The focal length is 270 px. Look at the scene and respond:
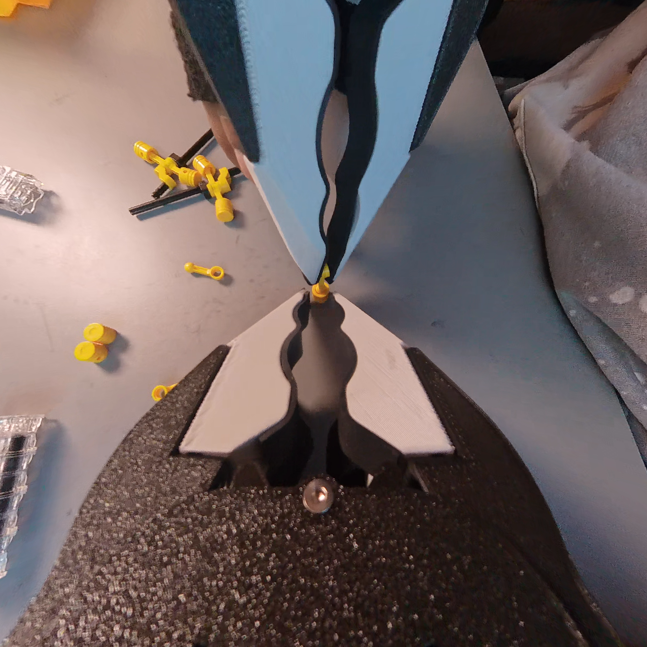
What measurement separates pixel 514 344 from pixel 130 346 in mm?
214

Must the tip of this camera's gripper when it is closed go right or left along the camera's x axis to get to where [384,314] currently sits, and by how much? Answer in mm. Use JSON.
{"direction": "right", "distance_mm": 35}

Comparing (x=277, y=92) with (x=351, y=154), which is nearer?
(x=277, y=92)

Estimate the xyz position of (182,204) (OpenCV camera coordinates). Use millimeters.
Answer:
(-89, -75, 171)

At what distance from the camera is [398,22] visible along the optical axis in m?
0.075

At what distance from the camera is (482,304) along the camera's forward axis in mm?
161

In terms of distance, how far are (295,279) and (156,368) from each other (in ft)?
0.292

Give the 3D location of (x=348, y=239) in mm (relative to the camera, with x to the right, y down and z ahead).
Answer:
(11, -36, 117)

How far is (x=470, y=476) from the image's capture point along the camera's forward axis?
0.194 feet

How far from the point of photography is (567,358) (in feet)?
0.504

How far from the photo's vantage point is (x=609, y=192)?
0.131m

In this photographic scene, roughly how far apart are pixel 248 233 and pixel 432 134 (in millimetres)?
149

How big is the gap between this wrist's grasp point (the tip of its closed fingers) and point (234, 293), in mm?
52

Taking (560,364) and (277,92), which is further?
(560,364)

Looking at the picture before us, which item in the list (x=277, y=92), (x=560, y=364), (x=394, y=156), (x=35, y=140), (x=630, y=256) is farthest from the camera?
(x=35, y=140)

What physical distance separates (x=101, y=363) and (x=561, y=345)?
0.834 feet

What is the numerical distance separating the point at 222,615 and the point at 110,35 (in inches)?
13.47

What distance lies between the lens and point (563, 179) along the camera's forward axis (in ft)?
0.504

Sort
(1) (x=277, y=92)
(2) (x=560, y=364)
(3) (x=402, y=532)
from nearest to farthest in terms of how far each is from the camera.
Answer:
(3) (x=402, y=532) < (1) (x=277, y=92) < (2) (x=560, y=364)

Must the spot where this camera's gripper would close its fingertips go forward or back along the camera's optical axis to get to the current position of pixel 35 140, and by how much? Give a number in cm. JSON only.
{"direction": "forward", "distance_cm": 2.6}

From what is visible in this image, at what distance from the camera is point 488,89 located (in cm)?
20.7

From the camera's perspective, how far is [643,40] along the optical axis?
0.162 meters

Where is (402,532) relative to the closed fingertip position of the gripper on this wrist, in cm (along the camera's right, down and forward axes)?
(1.4, 5.1, -10.5)

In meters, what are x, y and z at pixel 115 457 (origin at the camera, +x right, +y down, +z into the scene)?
(-0.050, 0.032, 0.065)

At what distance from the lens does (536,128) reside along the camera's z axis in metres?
0.174

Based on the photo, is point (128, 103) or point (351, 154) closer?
point (351, 154)

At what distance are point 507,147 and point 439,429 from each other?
221mm
